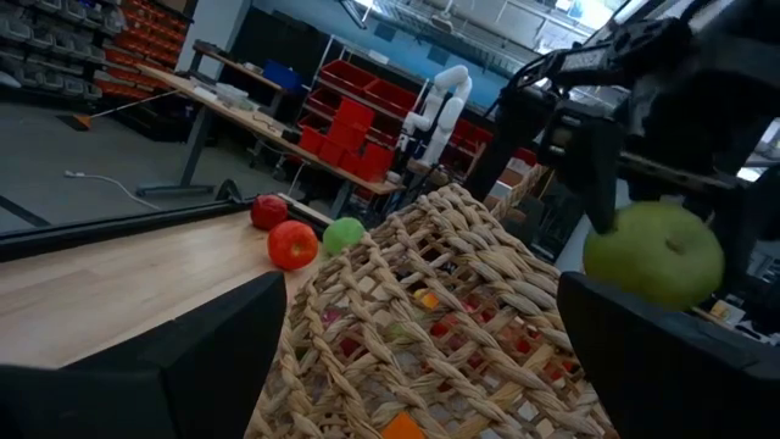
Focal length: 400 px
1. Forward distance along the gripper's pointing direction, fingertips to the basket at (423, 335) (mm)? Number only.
51
